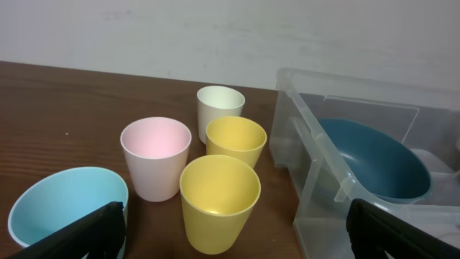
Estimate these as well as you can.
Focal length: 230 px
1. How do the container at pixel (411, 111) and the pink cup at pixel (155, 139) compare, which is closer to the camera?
The pink cup is the nearer one.
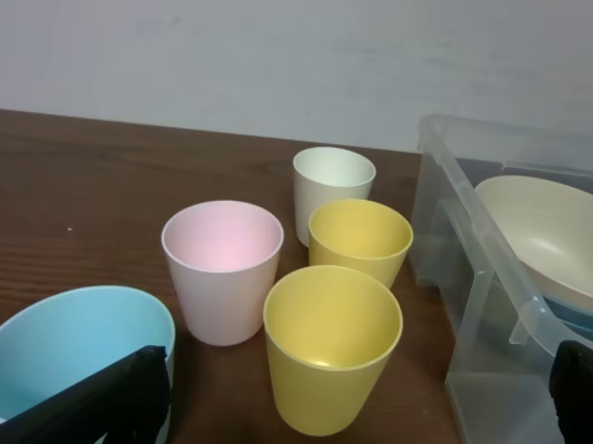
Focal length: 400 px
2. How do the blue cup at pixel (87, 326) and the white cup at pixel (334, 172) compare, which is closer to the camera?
The blue cup is the nearer one.
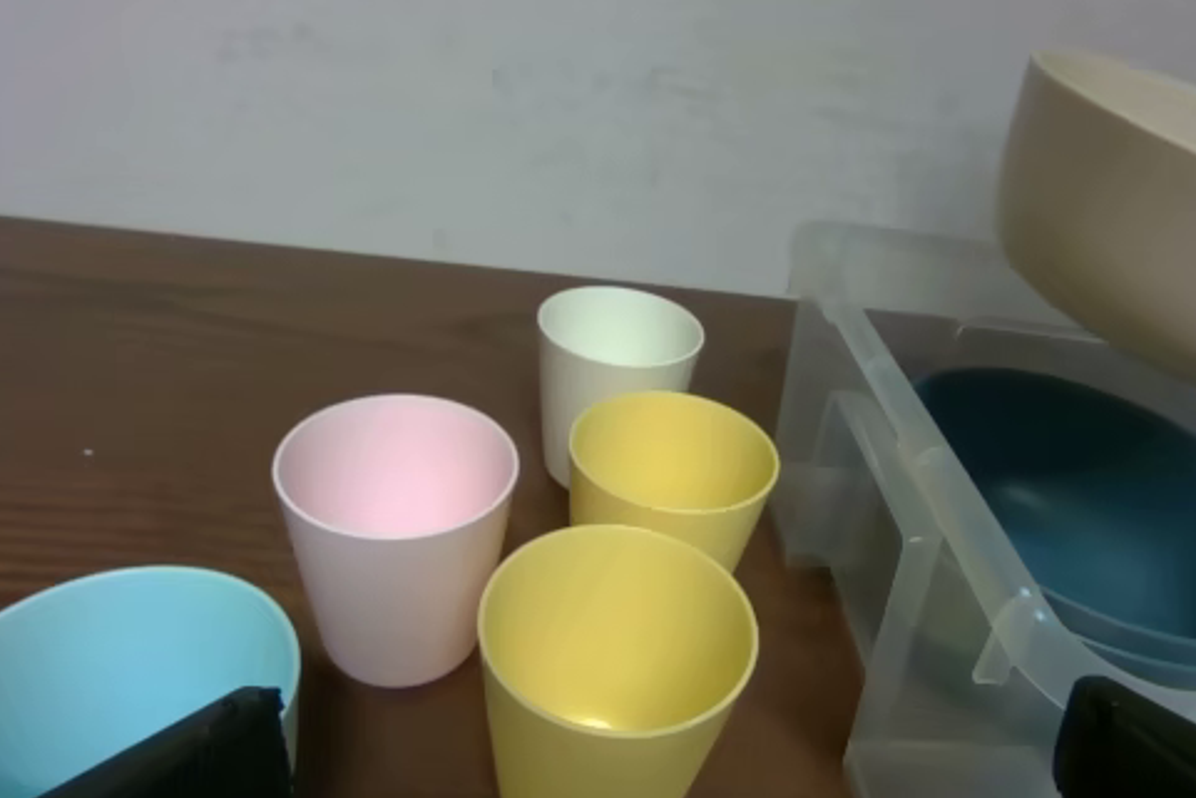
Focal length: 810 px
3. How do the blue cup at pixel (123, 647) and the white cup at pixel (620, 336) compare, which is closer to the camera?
The blue cup is the nearer one.
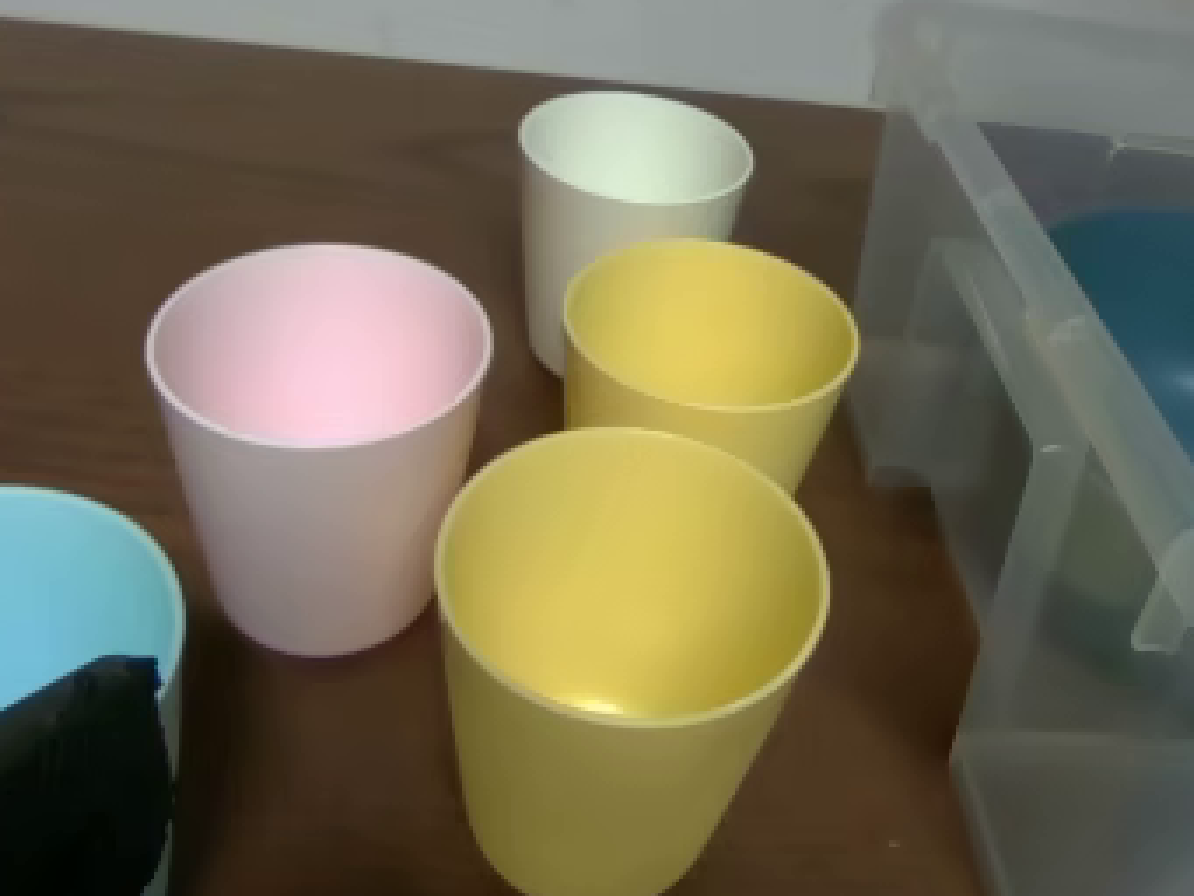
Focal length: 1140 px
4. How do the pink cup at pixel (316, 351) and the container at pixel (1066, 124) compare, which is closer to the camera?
The pink cup is the nearer one.
